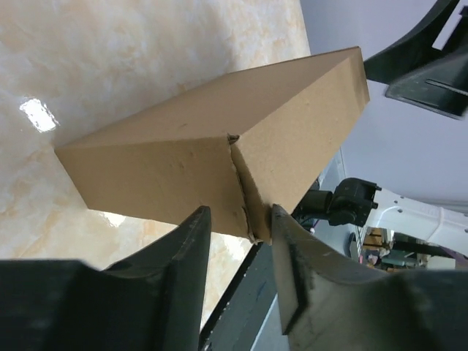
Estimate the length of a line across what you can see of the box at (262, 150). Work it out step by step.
Real span ~ 25.0 cm
Opposite edges: (119, 213), (363, 107)
Span in the image = sqrt((363 - 119)**2 + (213 - 107)**2) = 266 px
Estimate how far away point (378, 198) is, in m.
0.53
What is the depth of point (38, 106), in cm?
22.0
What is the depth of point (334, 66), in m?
0.23
